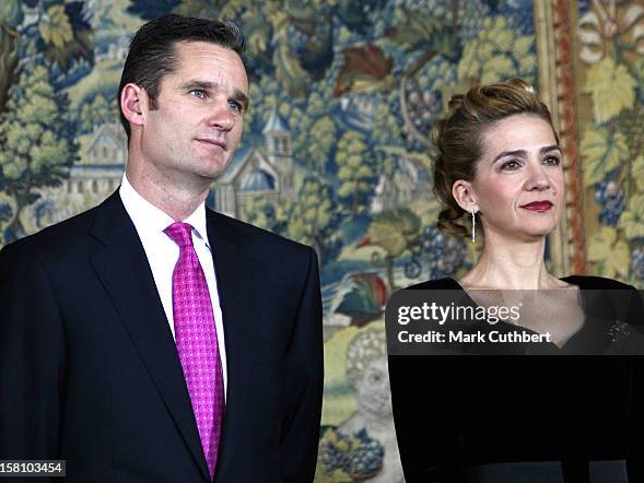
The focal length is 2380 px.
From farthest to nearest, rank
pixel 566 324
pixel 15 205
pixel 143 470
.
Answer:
pixel 15 205 → pixel 566 324 → pixel 143 470

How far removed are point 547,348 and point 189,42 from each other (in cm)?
105

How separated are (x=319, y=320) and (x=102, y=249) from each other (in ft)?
2.25

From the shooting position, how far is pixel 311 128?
8328mm

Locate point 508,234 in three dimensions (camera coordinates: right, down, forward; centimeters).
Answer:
(43, -2, 542)

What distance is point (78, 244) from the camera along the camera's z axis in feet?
15.8

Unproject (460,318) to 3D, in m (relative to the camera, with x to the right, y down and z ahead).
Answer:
(0.31, 0.17, 5.36)

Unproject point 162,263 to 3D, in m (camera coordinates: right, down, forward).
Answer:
(-0.33, 0.05, 4.92)

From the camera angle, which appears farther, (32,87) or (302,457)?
(32,87)

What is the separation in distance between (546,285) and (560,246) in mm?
2815

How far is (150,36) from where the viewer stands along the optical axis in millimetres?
5200

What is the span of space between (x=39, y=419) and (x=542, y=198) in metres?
1.32

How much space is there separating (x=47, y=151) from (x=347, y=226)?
1.07m

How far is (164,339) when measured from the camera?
471 centimetres

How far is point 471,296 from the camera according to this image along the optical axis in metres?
5.39

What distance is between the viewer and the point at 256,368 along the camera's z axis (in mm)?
4871

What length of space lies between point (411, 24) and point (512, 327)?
3.25m

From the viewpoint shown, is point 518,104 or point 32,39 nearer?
point 518,104

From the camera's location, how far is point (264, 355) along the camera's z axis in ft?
16.2

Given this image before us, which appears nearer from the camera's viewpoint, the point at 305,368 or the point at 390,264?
the point at 305,368

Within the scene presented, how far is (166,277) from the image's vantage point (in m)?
4.89

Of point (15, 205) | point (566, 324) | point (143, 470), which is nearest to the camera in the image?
point (143, 470)

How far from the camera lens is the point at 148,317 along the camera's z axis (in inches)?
186
